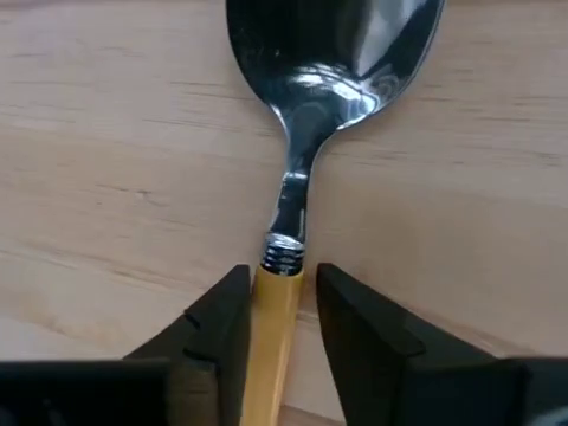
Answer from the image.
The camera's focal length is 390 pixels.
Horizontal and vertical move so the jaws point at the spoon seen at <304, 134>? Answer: Right by 0.2 cm, up by 4.1 cm.
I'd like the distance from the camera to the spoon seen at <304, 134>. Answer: 9.2 cm.
